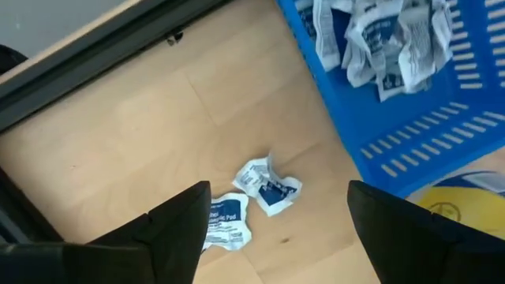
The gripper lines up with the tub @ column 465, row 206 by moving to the right.
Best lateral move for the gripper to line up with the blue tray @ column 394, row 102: right.
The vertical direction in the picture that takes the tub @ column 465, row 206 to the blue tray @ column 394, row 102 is up.
